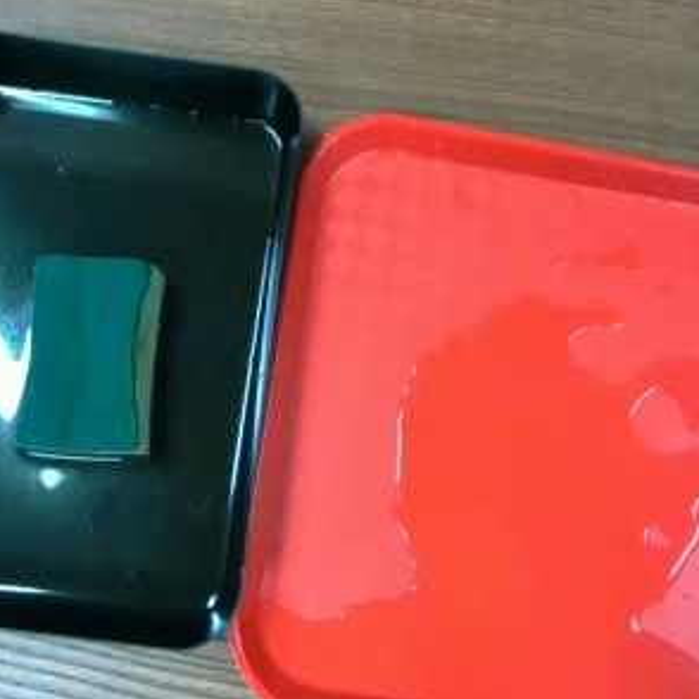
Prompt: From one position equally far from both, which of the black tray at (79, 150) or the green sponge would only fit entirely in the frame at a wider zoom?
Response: the black tray

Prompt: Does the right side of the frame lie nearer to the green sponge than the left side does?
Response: no

